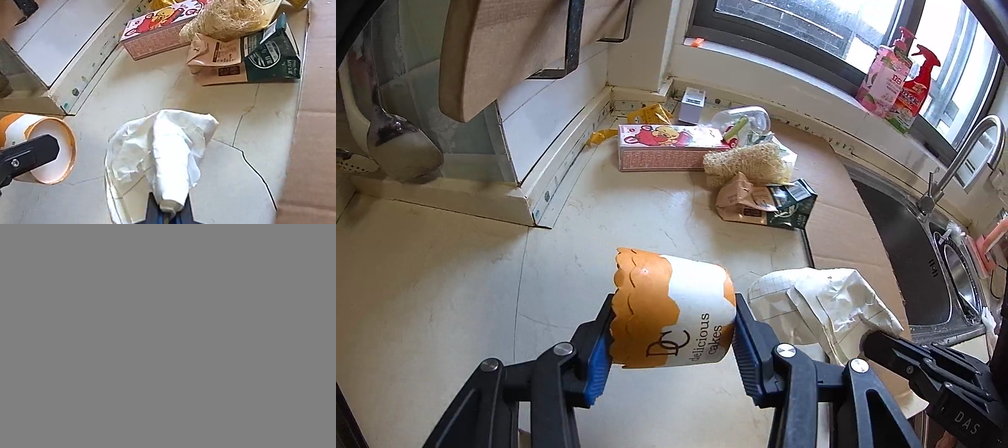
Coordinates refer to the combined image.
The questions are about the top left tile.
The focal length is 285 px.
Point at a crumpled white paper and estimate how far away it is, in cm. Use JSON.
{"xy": [166, 150], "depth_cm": 12.6}
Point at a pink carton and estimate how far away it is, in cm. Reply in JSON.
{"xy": [161, 26], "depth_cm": 33.2}
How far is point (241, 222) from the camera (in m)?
0.184
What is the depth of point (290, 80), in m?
0.241
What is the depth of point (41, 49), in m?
0.346
